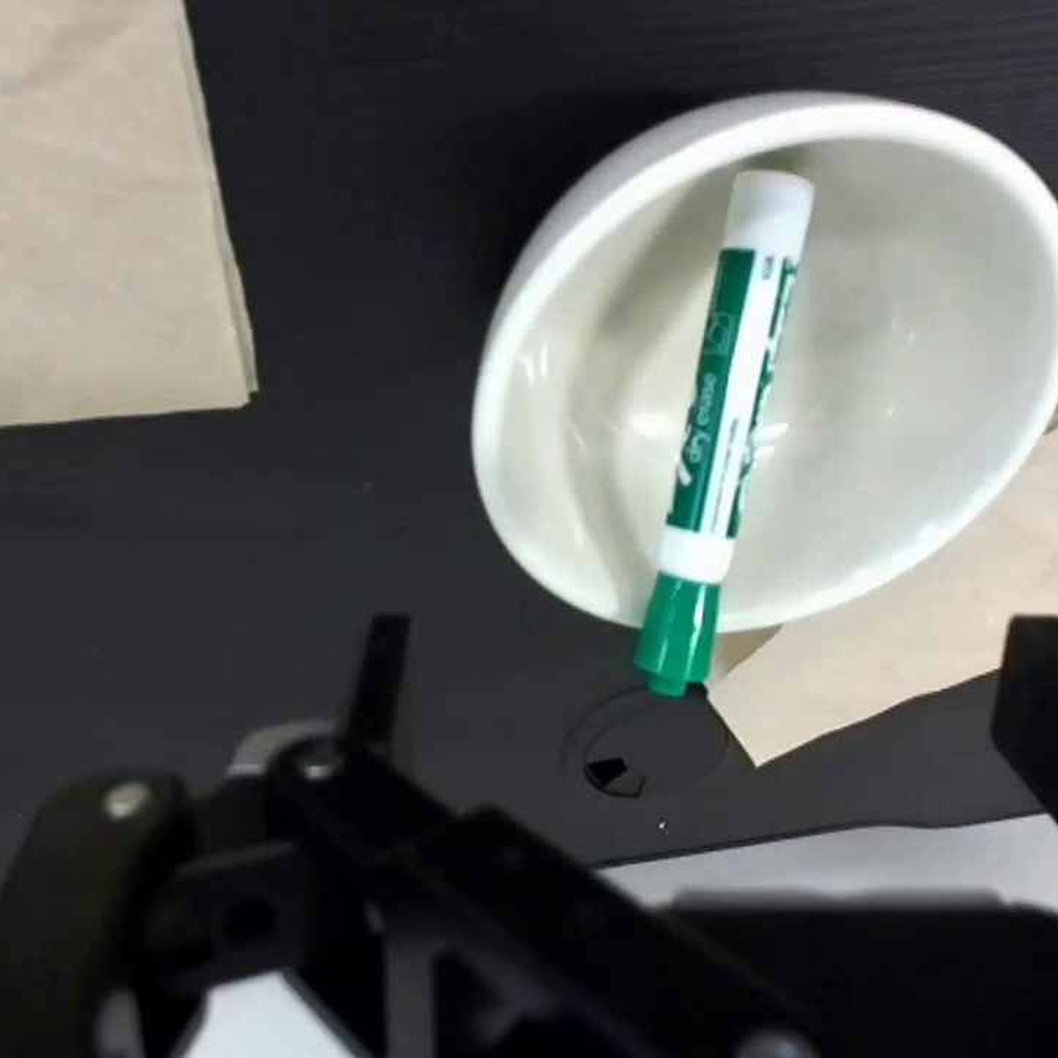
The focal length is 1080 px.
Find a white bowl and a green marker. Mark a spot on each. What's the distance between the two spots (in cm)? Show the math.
White bowl: pixel (933, 325), depth ≈ 25.2 cm
Green marker: pixel (769, 207), depth ≈ 22.7 cm
Difference in the image plane ≈ 4.9 cm
Depth difference = 25.2 - 22.7 = 2.5 cm
Distance = √(difference in the image plane² + depth difference²) = √(4.9² + 2.5²) = 5.5 cm
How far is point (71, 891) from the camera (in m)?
0.093
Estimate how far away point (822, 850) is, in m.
0.458
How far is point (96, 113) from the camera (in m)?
0.225
